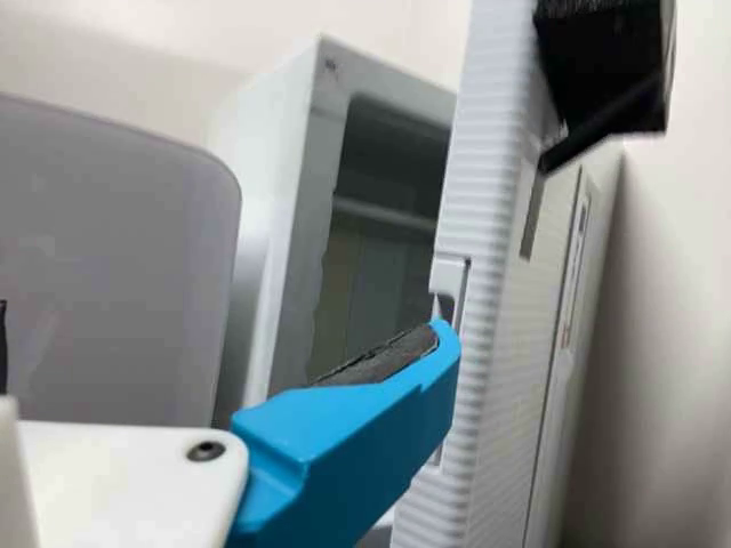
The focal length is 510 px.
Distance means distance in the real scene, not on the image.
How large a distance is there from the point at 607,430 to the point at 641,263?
149mm

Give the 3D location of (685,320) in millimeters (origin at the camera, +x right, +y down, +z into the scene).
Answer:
(261, 38, 422)

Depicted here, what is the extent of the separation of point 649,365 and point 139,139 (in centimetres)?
42.3

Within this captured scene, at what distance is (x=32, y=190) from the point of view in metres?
0.290

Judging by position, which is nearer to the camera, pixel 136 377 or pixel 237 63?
pixel 136 377

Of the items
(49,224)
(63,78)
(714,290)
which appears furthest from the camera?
(63,78)

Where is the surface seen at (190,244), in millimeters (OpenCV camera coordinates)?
(-109, -18, 322)

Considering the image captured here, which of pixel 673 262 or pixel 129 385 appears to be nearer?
pixel 129 385

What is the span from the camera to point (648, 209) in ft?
1.484

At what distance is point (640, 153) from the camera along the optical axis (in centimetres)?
46.1

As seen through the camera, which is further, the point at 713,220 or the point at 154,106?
the point at 154,106

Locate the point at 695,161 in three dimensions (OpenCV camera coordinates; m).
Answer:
(0.278, -0.094, 0.436)

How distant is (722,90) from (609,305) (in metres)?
0.200

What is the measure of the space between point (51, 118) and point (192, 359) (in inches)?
6.32

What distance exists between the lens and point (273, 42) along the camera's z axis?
68.5 centimetres

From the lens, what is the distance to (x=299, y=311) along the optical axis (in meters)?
0.352

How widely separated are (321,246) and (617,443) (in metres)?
0.311

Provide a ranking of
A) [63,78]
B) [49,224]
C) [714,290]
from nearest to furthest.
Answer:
[49,224] < [714,290] < [63,78]

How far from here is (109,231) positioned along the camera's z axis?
1.001 feet

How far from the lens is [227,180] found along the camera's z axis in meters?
0.333

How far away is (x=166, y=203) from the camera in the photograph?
31.5 centimetres

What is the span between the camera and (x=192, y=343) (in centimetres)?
32.6

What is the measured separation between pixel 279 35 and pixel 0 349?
545 mm
